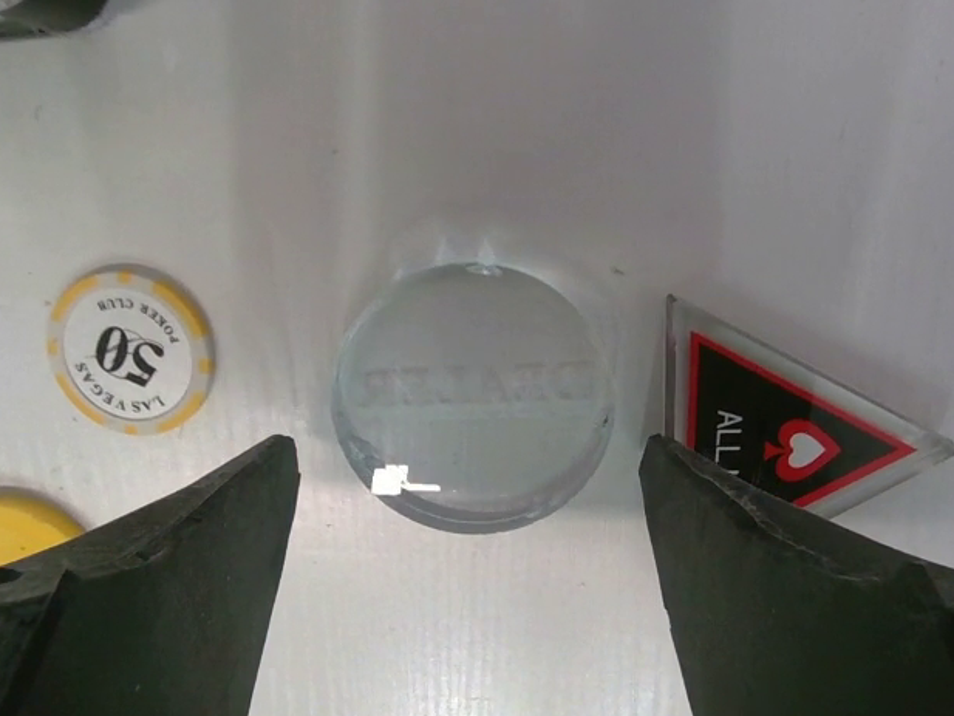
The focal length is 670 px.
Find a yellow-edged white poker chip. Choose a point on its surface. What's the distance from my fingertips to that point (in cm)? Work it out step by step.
Where the fingertips would meet: at (470, 447), depth ≈ 14.9 cm
Yellow-edged white poker chip: at (127, 328), depth ≈ 15.7 cm
Ahead = object depth - fingertip depth = 15.7 - 14.9 = 0.8 cm
Right of the fingertips ≈ -8.1 cm
Down from the fingertips ≈ -2.7 cm
Distance = √(ahead² + right² + down²) = √(0.8² + (-8.1)² + (-2.7)²) = 8.6 cm
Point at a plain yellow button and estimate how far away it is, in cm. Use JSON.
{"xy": [5, 526], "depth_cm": 16.9}
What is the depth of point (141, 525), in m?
0.092
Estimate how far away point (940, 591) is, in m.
0.067
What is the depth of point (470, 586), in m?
0.169
